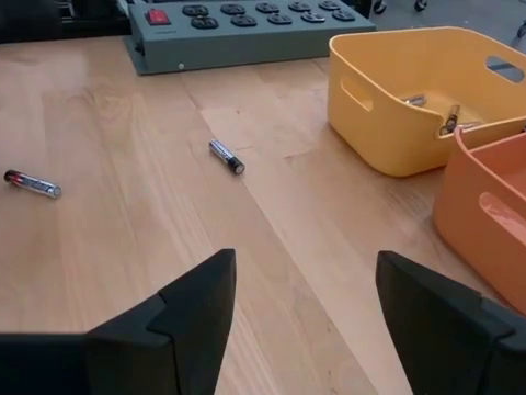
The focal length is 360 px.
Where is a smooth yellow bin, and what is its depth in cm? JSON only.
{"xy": [396, 65], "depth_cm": 38.7}
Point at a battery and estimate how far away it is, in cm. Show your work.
Pixel: (15, 177)
Edge pixels: (4, 174), (60, 194)
Apparent size = sqrt((60 - 4)^2 + (194 - 174)^2) = 59 px
Physical size: about 4.4 cm
Distance = focal length * physical size / apparent size = 360 * 4.4 / 59 = 26.8 cm
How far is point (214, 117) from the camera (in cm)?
35.6
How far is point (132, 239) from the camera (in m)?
0.241
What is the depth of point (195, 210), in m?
0.267
